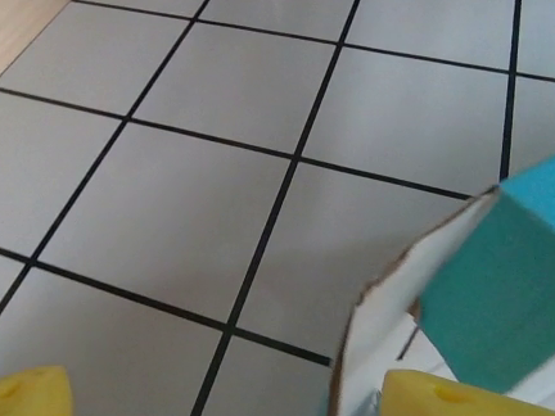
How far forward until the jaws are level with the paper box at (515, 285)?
Estimated 0.8 centimeters.
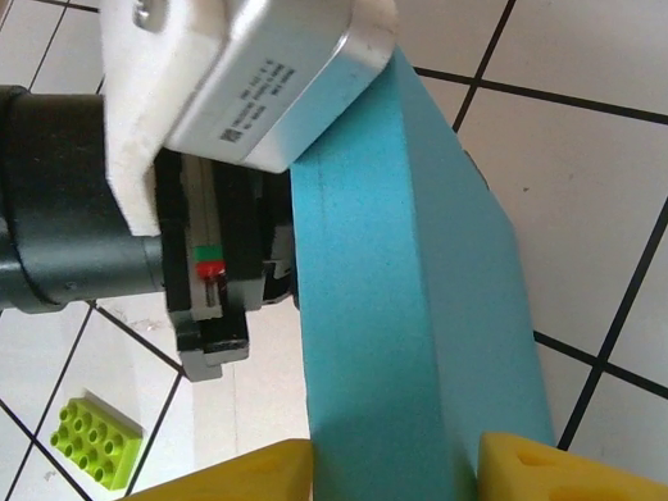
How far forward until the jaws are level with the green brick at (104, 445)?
Estimated 14.7 centimeters.
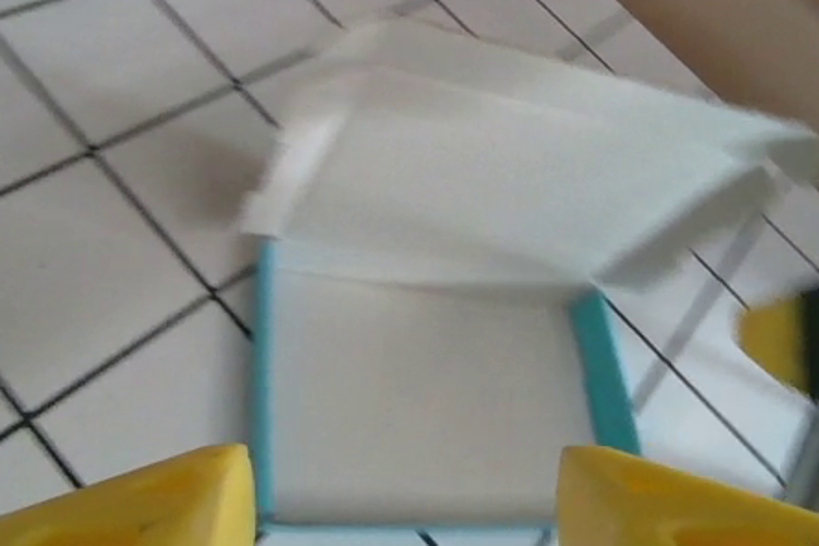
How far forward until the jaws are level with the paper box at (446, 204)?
Estimated 24.4 centimeters.
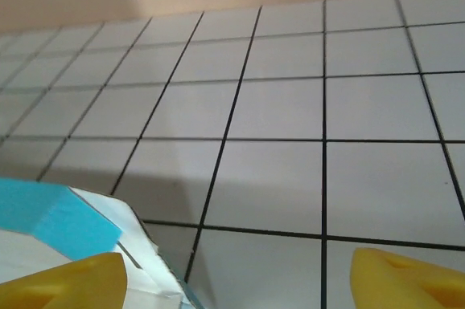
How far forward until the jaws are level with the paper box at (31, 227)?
Estimated 3.3 centimeters.
